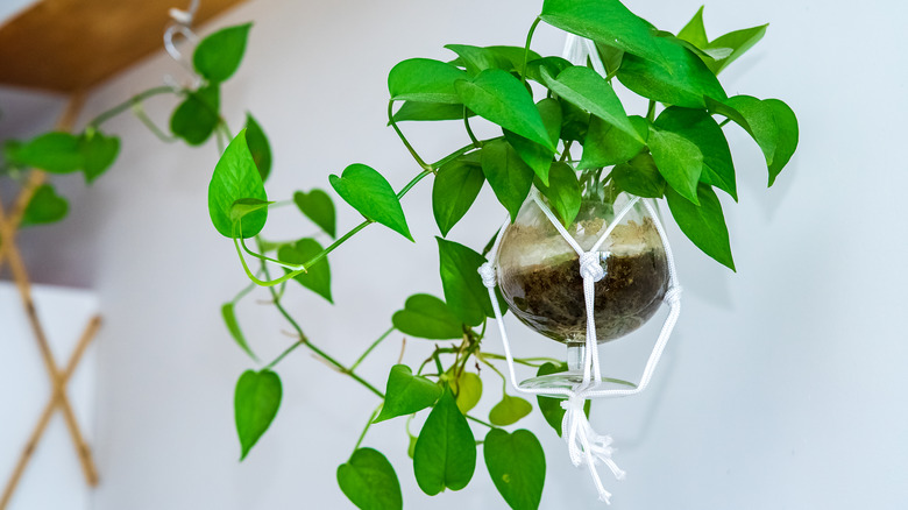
Work out how far the clear glass vessel is from the camera's viewpoint. (Unit: centimeters)

approximately 101.5 cm

If I'm looking through this camera, how far away is the macrame plant hanger (centimeters)?

approximately 102.2 cm

Checking: how far is the green leaf seen at (671, 77) from the clear glass vessel seen at (561, 280) (centimeters)?

approximately 17.0 cm

